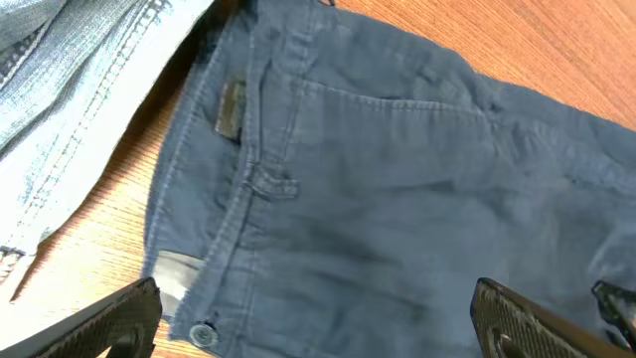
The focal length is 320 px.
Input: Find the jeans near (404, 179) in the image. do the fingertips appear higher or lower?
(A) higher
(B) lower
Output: B
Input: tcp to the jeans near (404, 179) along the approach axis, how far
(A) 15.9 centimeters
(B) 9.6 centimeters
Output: A
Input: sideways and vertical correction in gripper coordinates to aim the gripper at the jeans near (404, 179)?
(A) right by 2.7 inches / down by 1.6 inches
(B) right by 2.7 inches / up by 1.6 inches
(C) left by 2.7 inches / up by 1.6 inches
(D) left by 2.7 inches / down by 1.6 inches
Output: A
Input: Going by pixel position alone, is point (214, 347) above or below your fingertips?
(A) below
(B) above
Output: A
